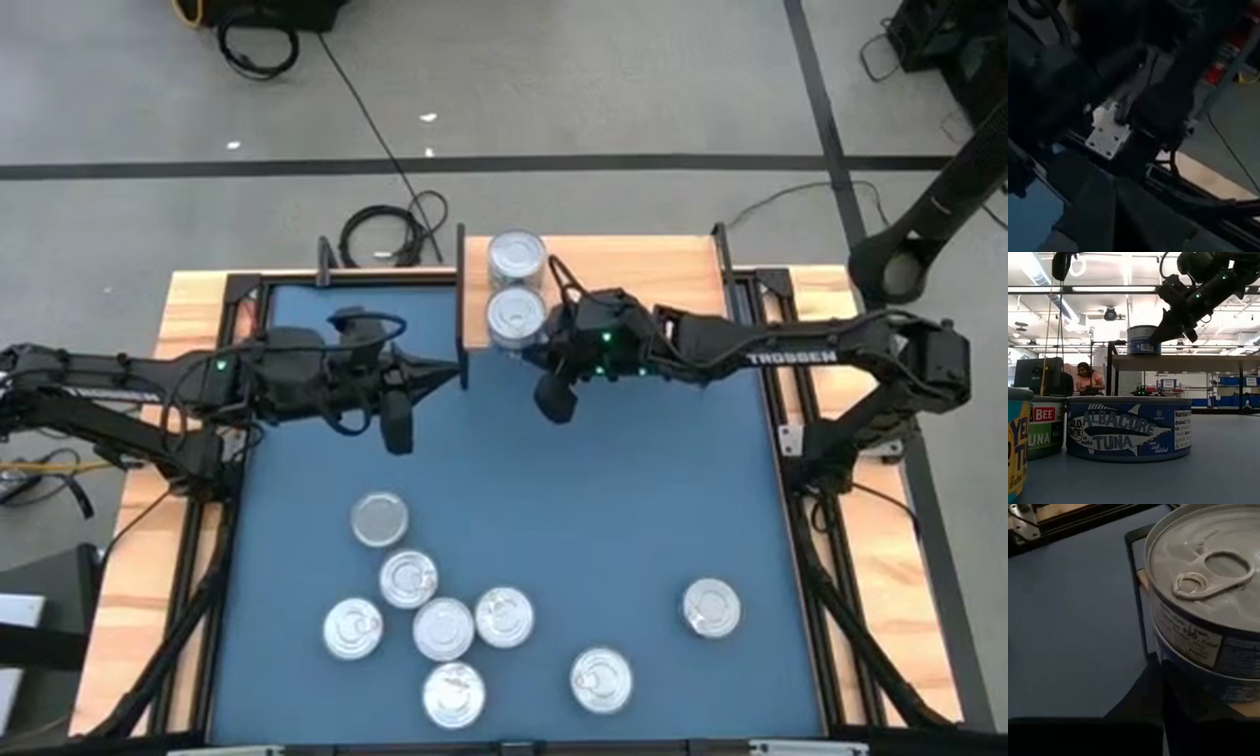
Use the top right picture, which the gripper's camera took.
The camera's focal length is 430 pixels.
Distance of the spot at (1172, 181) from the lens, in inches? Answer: 28.2in, roughly.
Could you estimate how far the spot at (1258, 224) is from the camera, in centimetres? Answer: I'd estimate 73.8cm.
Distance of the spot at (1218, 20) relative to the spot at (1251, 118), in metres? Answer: Estimated: 3.086m.
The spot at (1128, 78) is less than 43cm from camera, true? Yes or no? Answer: Yes
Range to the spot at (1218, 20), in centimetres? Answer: Roughly 55.7cm.
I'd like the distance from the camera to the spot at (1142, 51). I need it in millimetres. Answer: It's 315mm away.
